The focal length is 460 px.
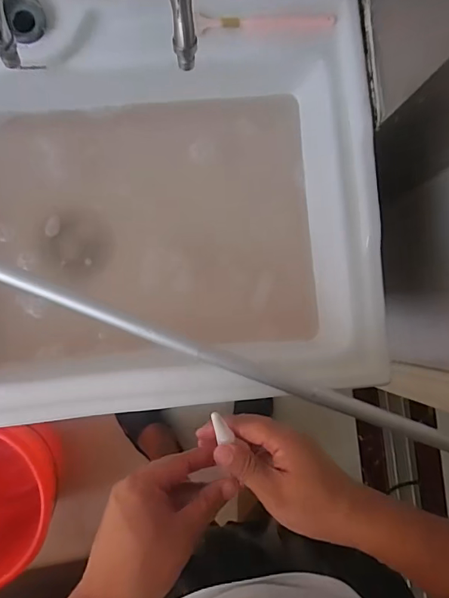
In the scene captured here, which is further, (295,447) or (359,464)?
(359,464)

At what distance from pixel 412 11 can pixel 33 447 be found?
1038 millimetres

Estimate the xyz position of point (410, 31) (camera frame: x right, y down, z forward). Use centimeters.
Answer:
(22.3, -32.0, 54.6)

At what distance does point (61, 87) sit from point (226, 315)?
39.9 centimetres

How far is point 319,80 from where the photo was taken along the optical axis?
612 millimetres

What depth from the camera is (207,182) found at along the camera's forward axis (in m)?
0.671

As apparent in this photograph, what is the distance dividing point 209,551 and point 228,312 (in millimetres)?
317

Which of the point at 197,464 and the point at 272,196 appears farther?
the point at 272,196

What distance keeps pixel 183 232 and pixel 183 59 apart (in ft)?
0.906

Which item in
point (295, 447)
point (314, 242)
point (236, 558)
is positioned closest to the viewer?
point (295, 447)

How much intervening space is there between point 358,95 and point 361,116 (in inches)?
1.06

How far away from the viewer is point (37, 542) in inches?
38.48

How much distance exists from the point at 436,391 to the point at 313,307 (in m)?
0.358

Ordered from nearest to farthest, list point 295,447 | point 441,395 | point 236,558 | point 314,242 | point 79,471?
1. point 295,447
2. point 236,558
3. point 314,242
4. point 441,395
5. point 79,471

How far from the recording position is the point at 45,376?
591 mm

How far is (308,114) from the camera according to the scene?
0.663 metres

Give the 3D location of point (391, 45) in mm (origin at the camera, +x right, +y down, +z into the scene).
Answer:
(206, -311, 561)

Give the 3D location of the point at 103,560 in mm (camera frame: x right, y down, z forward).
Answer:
(-90, 194, 338)

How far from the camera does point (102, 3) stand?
54.8 cm

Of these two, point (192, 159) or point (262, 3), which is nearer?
point (262, 3)

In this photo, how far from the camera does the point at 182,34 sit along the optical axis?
39.6 centimetres

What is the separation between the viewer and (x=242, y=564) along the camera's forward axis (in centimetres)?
56.1

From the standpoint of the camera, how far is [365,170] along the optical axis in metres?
0.587
